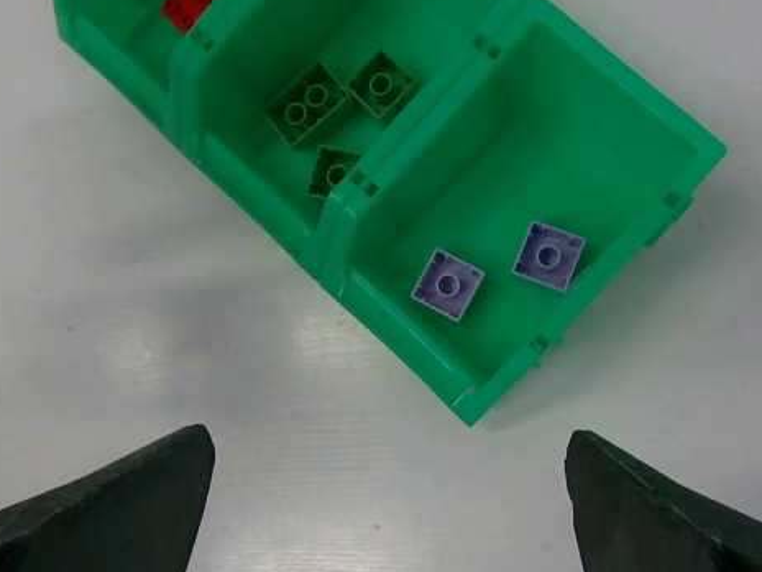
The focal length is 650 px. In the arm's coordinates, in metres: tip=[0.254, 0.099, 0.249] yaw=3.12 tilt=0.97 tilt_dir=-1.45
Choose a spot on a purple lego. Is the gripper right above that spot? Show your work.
Purple lego: pixel (449, 285)
Where the gripper would land: (488, 427)
Gap right in the picture ≈ -0.020 m
Gap up in the picture ≈ 0.081 m
Picture right, in the arm's axes = (cos(yaw), sin(yaw)) = (cos(3.12), sin(3.12)) = (-1.000, 0.022)
Picture up, in the arm's axes = (-sin(yaw), cos(yaw)) = (-0.022, -1.000)
Move = gap right * picture right + gap up * picture up = -0.020 * (-1.000, 0.022) + 0.081 * (-0.022, -1.000) = (0.018, -0.081) m
Goal = tip + move = (0.254, 0.099) + (0.018, -0.081) = (0.272, 0.018) m
Length of the move = sqrt(0.018^2 + (-0.081)^2) = 0.083 m
Lined up (within 0.02 m)? 0.083 >= 0.02, so no
